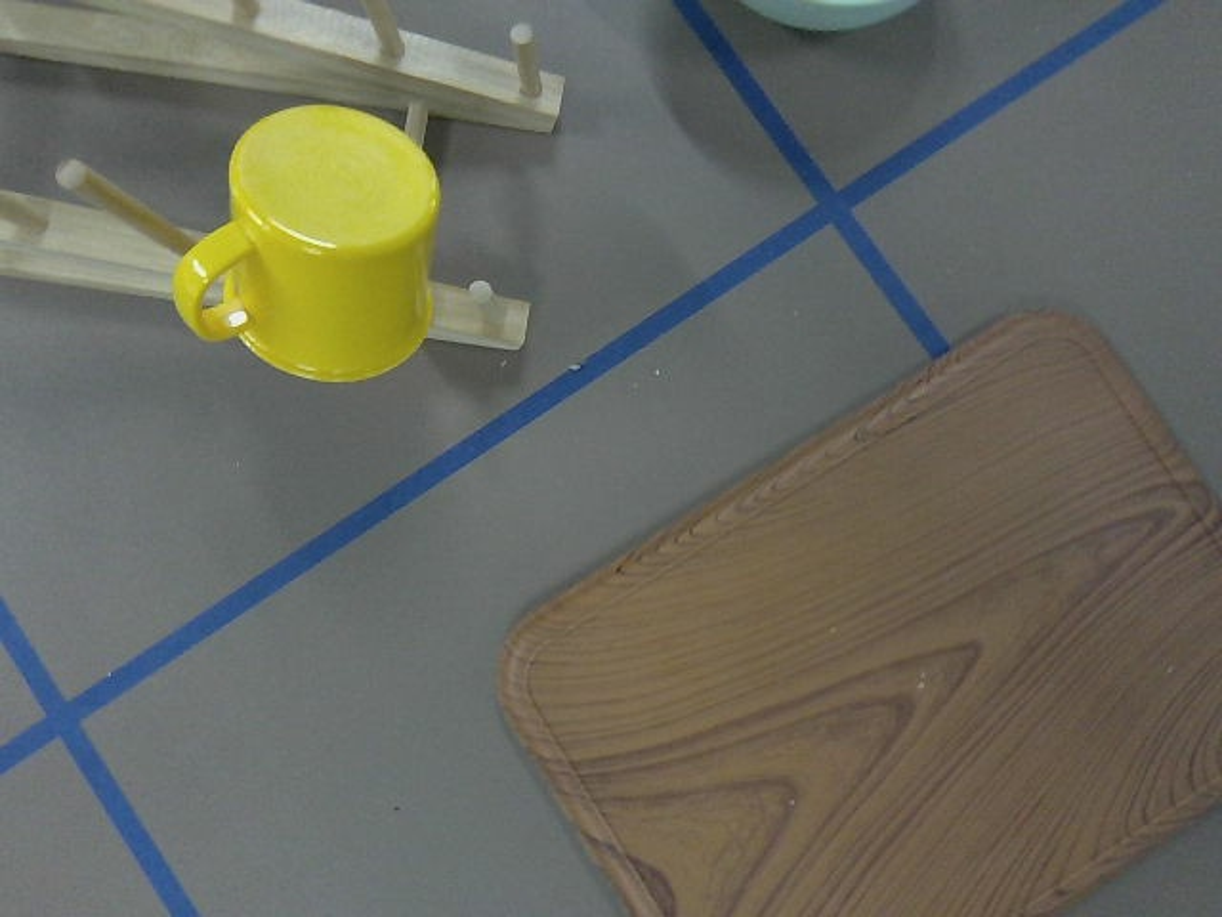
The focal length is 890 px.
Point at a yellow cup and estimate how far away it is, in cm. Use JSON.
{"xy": [325, 253], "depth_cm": 27.3}
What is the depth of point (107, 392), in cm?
38.0
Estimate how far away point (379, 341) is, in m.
0.314
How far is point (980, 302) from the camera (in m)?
0.387
